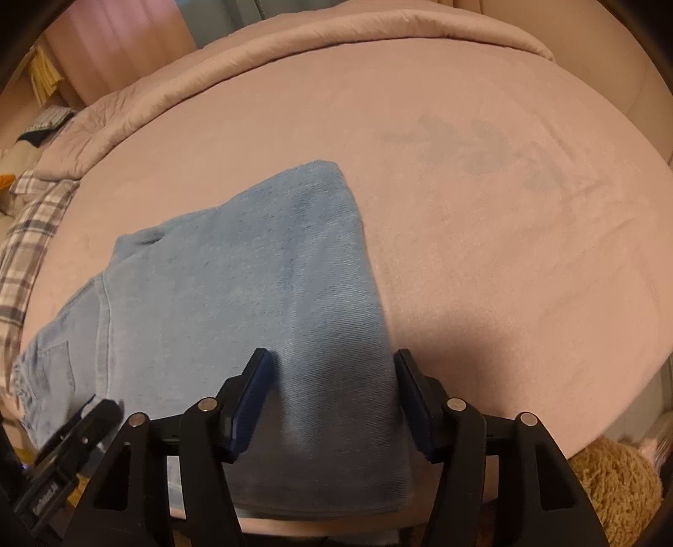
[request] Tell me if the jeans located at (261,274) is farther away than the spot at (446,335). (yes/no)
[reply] Yes.
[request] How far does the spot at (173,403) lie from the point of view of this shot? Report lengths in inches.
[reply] 4.7 inches.
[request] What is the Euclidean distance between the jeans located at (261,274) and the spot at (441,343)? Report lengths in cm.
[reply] 10.0 centimeters.
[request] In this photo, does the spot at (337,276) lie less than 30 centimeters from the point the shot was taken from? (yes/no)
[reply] Yes.
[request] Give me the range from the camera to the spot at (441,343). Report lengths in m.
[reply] 0.110 meters.
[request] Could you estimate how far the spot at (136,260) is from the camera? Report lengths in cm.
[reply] 17.0 centimeters.
